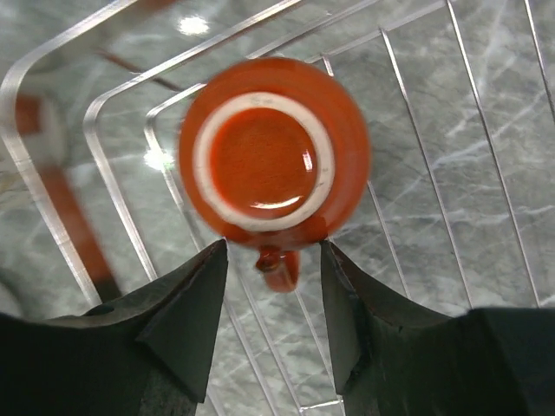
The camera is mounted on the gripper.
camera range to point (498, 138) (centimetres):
18.6
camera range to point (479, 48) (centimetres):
17.7
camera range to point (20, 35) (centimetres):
22.1
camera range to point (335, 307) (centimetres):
10.5
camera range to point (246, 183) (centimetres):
12.6
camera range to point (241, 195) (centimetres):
12.7
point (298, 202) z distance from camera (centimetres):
12.4
